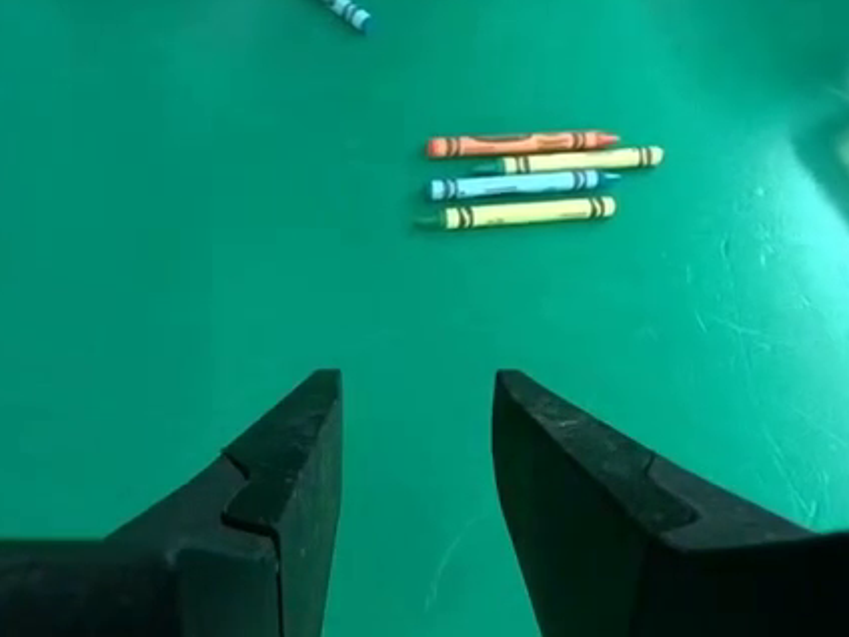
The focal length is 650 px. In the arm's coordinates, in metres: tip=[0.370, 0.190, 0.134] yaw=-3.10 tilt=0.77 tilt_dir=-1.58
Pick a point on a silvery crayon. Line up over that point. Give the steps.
Silvery crayon: pixel (353, 13)
Where the gripper would land: (381, 498)
Gap right in the image ≈ -0.014 m
Gap up in the image ≈ 0.223 m
Image right, in the arm's axes = (cos(yaw), sin(yaw)) = (cos(-3.10), sin(-3.10)) = (-0.999, -0.042)
Image up, in the arm's axes = (-sin(yaw), cos(yaw)) = (0.042, -0.999)
Move = gap right × image right + gap up × image up = -0.014 × (-0.999, -0.042) + 0.223 × (0.042, -0.999) = (0.023, -0.222) m
Target = tip + move = (0.370, 0.190) + (0.023, -0.222) = (0.393, -0.032) m
Length of the move = √(0.023² + (-0.222)²) = 0.223 m
Lined up before the move (within 0.02 m)? 0.223 ≥ 0.02, so no
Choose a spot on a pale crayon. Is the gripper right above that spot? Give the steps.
Pale crayon: pixel (449, 189)
Where the gripper would land: (381, 498)
Gap right in the image ≈ 0.028 m
Gap up in the image ≈ 0.127 m
Image right, in the arm's axes = (cos(yaw), sin(yaw)) = (cos(-3.10), sin(-3.10)) = (-0.999, -0.042)
Image up, in the arm's axes = (-sin(yaw), cos(yaw)) = (0.042, -0.999)
Move = gap right × image right + gap up × image up = 0.028 × (-0.999, -0.042) + 0.127 × (0.042, -0.999) = (-0.023, -0.128) m
Target = tip + move = (0.370, 0.190) + (-0.023, -0.128) = (0.347, 0.062) m
Length of the move = √((-0.023)² + (-0.128)²) = 0.130 m
Lined up (within 0.02 m)? 0.130 ≥ 0.02, so no
